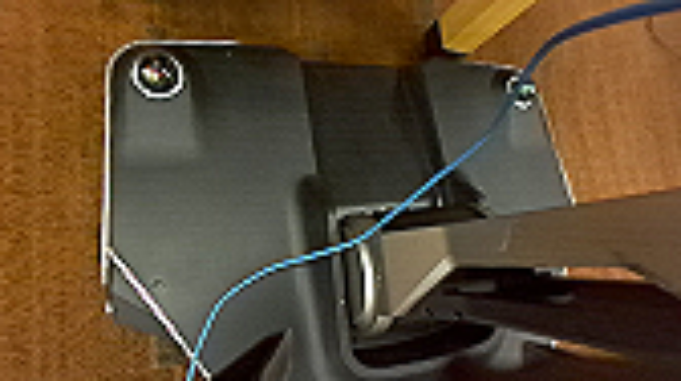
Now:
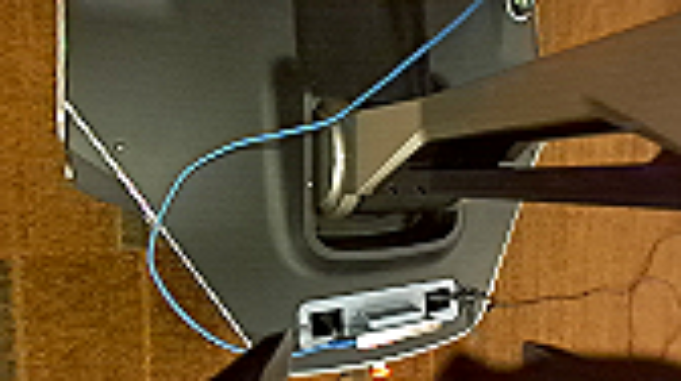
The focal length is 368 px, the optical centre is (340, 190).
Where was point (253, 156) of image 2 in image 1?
[284, 279]
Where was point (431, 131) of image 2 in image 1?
[459, 257]
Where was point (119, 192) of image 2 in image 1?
[156, 328]
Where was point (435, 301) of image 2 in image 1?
out of view
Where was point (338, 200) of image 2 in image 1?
[372, 320]
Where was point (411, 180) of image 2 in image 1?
[445, 304]
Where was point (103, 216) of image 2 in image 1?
[138, 337]
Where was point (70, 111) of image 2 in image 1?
[113, 257]
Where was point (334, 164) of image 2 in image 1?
[364, 284]
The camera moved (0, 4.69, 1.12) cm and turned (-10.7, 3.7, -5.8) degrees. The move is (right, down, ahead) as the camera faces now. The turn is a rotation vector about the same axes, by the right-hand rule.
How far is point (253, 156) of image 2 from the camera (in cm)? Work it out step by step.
Match in image 1: (284, 279)
Lens distortion: small
With the camera's turn undone = (284, 279) rotated by (10.7, -3.7, 5.8) degrees = (256, 202)
Shift in y = 202 − 156 = 46 px
Pixels from centre = 202 − 190 = 12 px
Depth = (focal length × move down − pixels from centre × move ahead) ÷ shift = (368 × 4.69 − 12 × 1.12) ÷ 46 = (1725.92 − 13.44) ÷ 46 = 1712.48 ÷ 46 = 37.2 cm
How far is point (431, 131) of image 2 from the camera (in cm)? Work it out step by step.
Match in image 1: (459, 257)
Lens distortion: small
With the camera's turn undone = (459, 257) rotated by (10.7, -3.7, 5.8) degrees = (428, 197)
Shift in y = 197 − 131 = 66 px
Pixels from centre = 197 − 190 = 7 px
Depth = (focal length × move down − pixels from centre × move ahead) ÷ shift = (368 × 4.69 − 7 × 1.12) ÷ 66 = (1725.92 − 7.84) ÷ 66 = 1718.08 ÷ 66 = 26.0 cm
